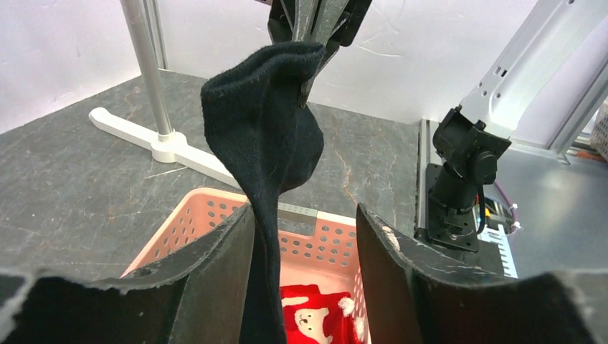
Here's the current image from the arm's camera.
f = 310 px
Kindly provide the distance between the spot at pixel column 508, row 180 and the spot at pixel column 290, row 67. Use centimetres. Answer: 59cm
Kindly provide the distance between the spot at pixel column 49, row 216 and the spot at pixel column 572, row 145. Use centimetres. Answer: 100cm
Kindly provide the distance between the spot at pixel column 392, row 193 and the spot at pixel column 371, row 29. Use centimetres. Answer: 38cm
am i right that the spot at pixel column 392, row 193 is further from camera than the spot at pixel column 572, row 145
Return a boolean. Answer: false
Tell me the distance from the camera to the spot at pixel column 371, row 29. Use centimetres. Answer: 67cm
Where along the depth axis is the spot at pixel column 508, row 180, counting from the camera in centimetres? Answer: 58cm
